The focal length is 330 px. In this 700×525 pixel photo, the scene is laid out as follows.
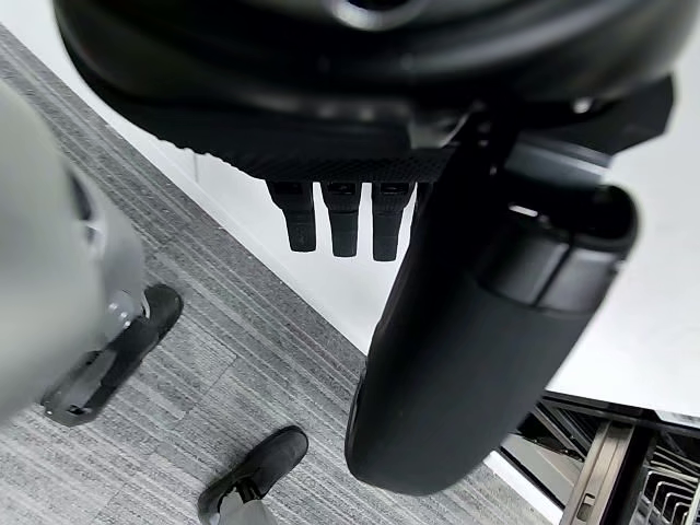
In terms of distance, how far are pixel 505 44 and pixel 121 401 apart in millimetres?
651

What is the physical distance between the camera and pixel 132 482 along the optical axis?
503 mm

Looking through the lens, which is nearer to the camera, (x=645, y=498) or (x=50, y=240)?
(x=50, y=240)

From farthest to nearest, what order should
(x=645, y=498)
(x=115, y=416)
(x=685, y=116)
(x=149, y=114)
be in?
(x=115, y=416)
(x=645, y=498)
(x=685, y=116)
(x=149, y=114)

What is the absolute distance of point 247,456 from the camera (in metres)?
0.563

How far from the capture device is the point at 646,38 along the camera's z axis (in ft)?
0.143

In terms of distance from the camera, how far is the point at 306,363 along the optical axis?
612 mm

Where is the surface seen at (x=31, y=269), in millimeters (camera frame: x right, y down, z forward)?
(-120, -3, 115)

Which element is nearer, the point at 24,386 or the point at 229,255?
the point at 24,386

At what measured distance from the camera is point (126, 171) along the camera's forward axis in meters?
0.534

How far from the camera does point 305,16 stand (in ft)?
0.127

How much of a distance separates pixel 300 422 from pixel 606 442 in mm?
470

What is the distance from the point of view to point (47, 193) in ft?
0.418

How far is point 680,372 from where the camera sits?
18.5 centimetres

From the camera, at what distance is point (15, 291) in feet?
0.357

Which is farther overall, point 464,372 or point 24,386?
point 24,386

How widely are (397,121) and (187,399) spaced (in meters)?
0.615

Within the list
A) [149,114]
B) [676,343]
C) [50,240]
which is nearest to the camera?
[149,114]

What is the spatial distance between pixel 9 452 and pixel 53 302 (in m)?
0.558

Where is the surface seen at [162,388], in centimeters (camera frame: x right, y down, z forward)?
(-32.9, 17.8, 52.8)

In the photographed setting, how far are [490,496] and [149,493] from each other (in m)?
0.678

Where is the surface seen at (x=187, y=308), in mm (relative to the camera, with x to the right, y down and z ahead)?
(-301, 51, 551)

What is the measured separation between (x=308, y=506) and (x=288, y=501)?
0.041m
